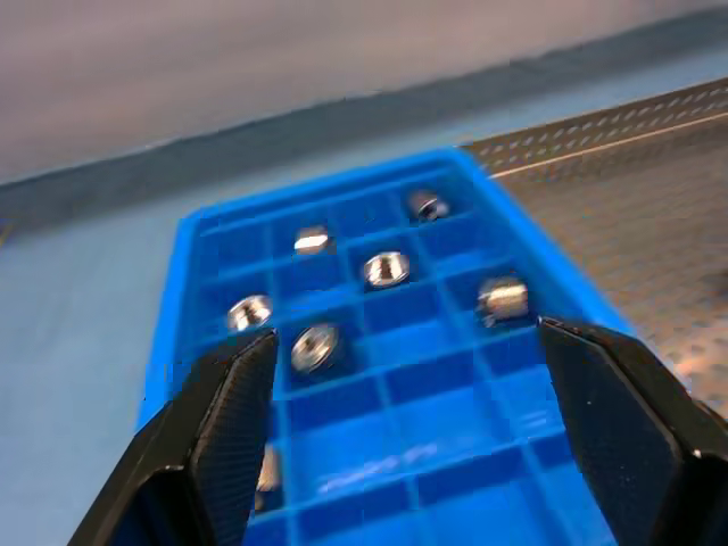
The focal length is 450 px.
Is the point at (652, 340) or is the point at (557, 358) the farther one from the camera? The point at (652, 340).
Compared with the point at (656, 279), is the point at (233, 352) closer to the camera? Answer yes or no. Yes.
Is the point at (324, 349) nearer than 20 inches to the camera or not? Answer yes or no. Yes.
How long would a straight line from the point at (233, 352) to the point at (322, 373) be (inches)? 7.4 inches.
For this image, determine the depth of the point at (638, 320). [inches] 10.4 inches.
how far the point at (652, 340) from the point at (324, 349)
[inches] 7.4 inches.
